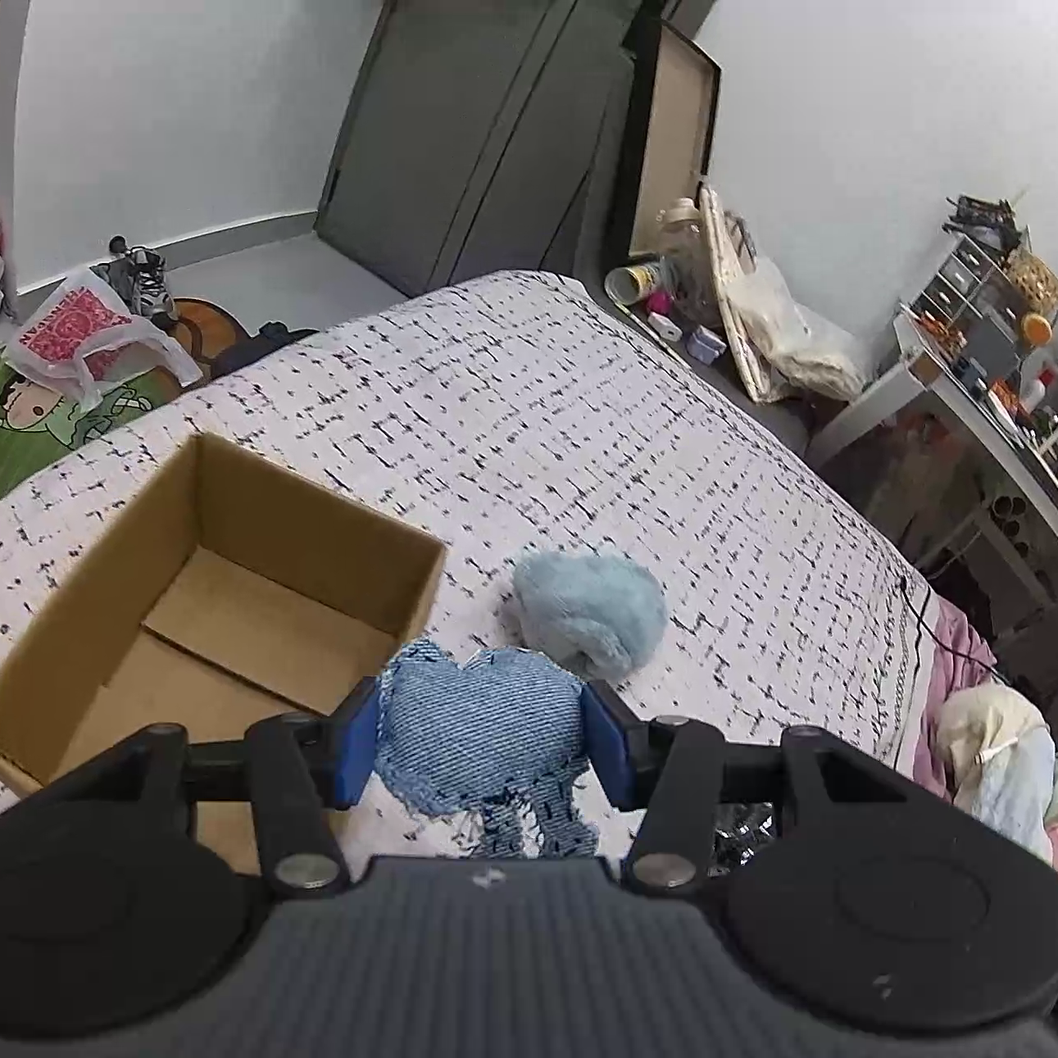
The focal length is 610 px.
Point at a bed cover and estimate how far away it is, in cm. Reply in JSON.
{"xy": [490, 412], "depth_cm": 53.7}
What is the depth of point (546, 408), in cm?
57.8
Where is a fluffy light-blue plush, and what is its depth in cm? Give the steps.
Location: (595, 612)
Endpoints: (512, 606), (664, 625)
Span in the image = sqrt((664 - 512)^2 + (625 - 606)^2) = 153 px
Physical span: about 9.7 cm
Depth = focal length * physical span / span in the image = 610 * 9.7 / 153 = 38.7 cm
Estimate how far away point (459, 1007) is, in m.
0.041
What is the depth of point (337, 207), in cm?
153.3
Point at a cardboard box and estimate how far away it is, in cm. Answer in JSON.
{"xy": [239, 593], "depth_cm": 35.3}
